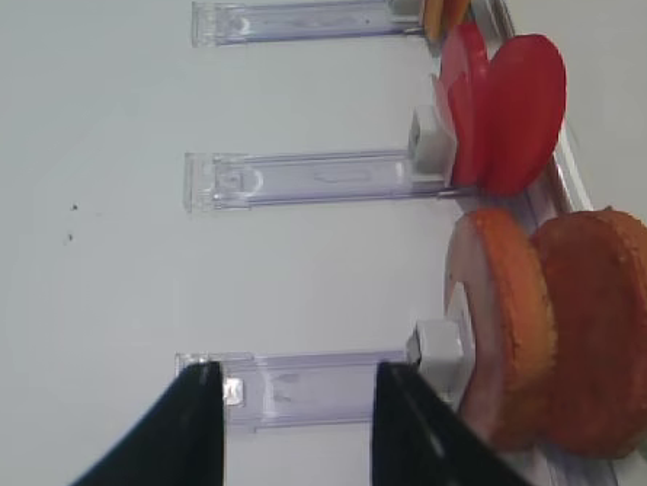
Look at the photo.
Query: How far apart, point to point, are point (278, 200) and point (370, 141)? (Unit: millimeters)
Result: 68 millimeters
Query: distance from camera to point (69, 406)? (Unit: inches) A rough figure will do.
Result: 13 inches
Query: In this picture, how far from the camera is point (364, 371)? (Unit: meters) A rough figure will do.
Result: 0.34 meters
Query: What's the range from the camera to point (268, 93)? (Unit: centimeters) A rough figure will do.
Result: 44 centimeters
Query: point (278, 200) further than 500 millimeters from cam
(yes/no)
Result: no
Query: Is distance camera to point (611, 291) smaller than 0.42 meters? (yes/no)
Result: yes
